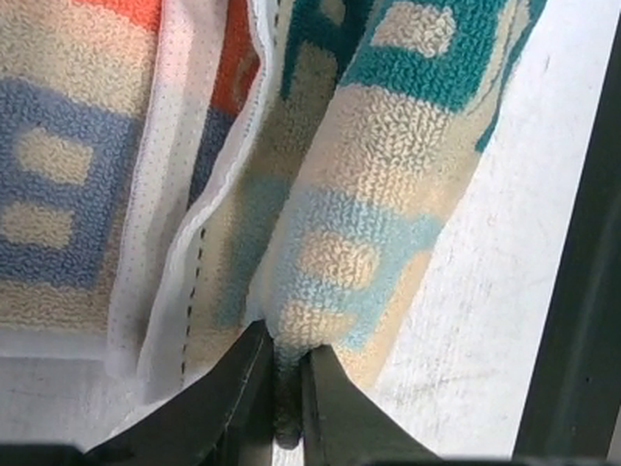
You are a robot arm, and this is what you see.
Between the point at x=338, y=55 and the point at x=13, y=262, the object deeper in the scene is the point at x=338, y=55.
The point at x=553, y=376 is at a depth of 32.8 centimetres.
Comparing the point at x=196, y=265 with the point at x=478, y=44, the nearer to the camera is the point at x=478, y=44.
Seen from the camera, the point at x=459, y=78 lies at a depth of 11.9 centimetres.
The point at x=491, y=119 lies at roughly 13.7 centimetres from the camera.
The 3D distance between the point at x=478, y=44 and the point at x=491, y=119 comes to 2.3 centimetres.
